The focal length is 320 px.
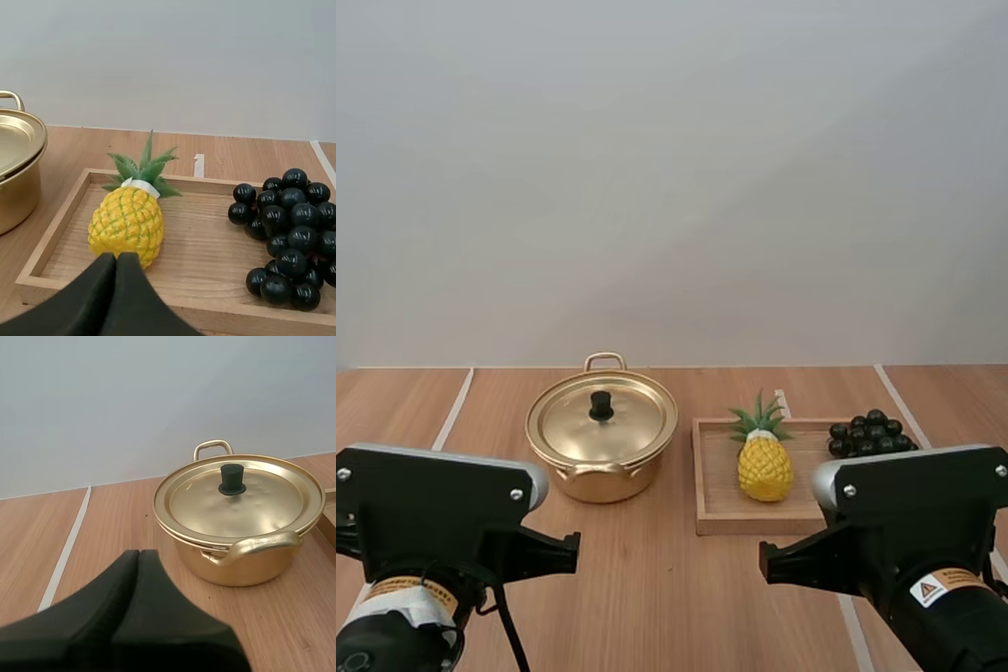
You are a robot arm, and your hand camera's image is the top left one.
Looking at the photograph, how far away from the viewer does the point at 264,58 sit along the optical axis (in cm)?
42.3

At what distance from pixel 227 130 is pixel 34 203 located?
0.959ft

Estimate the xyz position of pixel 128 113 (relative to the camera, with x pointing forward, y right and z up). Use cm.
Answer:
(48.5, -6.0, 8.3)

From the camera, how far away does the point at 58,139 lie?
472 millimetres

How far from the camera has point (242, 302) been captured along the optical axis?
23.9 cm

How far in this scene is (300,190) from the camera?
0.27 meters

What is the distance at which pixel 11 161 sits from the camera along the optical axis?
0.28 meters

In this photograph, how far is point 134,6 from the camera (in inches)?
15.85

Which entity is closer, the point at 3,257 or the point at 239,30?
the point at 3,257

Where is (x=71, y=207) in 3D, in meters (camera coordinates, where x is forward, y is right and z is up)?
(0.311, -0.096, -0.040)

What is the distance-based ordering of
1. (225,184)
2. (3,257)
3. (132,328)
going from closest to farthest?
1. (132,328)
2. (3,257)
3. (225,184)

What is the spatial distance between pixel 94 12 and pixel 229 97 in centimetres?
21.1

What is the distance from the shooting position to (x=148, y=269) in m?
0.26

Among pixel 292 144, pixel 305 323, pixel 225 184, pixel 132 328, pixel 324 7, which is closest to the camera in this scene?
pixel 132 328

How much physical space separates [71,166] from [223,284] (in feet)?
0.82

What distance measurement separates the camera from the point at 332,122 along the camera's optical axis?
460 millimetres

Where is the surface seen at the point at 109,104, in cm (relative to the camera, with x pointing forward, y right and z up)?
(48.0, -8.7, 9.6)

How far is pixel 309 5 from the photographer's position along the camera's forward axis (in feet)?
1.26

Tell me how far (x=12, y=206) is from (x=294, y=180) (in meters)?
0.26

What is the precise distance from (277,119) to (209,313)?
1.075 feet

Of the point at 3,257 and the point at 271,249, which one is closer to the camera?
the point at 271,249

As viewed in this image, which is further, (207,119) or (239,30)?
(207,119)
